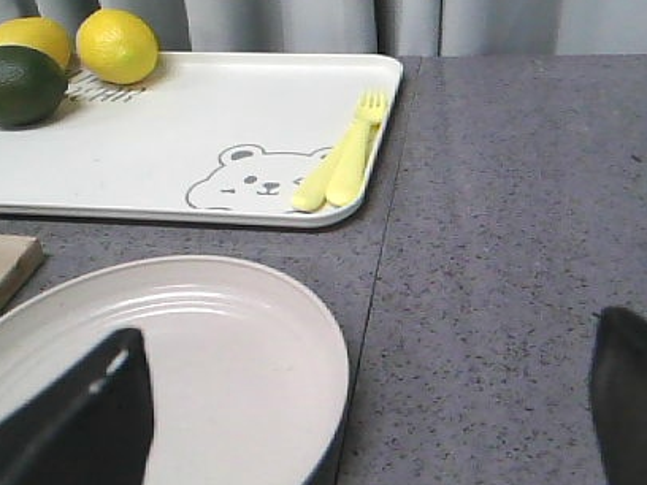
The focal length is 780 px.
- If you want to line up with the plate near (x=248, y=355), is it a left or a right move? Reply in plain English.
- The side of the gripper that the plate near (x=248, y=355) is on is the left.
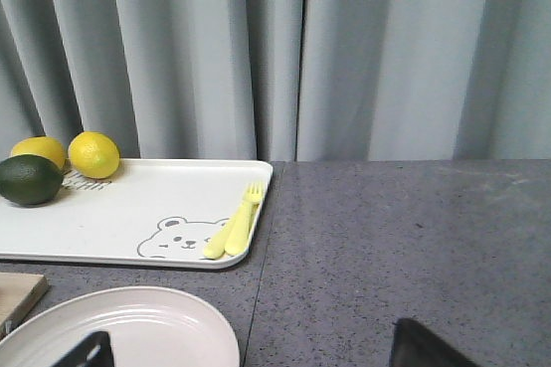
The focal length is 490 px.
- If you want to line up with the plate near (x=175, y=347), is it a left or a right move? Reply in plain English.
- The side of the gripper that the plate near (x=175, y=347) is on is the left.
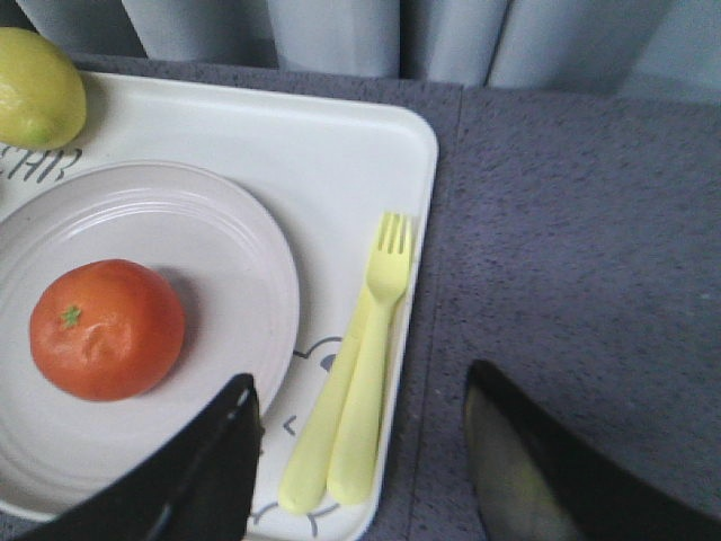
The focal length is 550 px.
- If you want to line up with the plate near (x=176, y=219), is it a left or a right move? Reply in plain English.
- The side of the gripper that the plate near (x=176, y=219) is on is the left.
